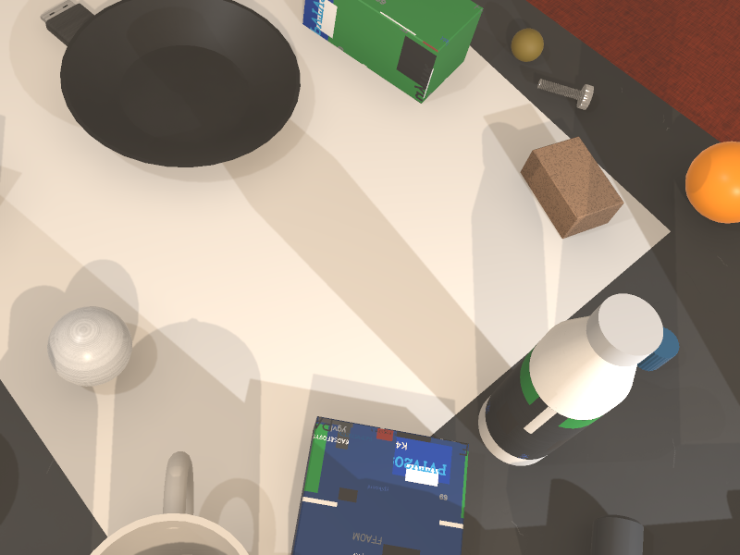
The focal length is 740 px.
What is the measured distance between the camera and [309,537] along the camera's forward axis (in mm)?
382

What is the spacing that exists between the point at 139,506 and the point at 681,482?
1.062 feet

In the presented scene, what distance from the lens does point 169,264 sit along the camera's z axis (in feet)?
1.556

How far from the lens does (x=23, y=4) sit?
557mm

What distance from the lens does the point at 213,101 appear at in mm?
537

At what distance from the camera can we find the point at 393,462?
1.338ft

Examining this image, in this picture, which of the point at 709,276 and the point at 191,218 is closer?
the point at 191,218

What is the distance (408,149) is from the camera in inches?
21.63

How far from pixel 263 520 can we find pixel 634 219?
342 mm

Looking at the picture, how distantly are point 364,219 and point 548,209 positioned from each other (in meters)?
0.135

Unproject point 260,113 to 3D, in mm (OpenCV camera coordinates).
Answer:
(-79, -118, 531)

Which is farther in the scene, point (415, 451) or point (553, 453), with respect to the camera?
point (553, 453)

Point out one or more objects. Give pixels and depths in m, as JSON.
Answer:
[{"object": "plug", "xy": [66, 19], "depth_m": 0.545}, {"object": "box", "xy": [571, 187], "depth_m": 0.520}, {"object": "plate", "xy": [180, 80], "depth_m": 0.541}, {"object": "bottle", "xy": [569, 379], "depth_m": 0.349}]

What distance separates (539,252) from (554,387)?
0.185m

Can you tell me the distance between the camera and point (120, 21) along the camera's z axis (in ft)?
1.772

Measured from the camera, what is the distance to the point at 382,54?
560 millimetres

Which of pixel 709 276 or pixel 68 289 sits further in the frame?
pixel 709 276

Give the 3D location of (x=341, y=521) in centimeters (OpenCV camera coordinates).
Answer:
(-1.5, 12.8, 38.9)
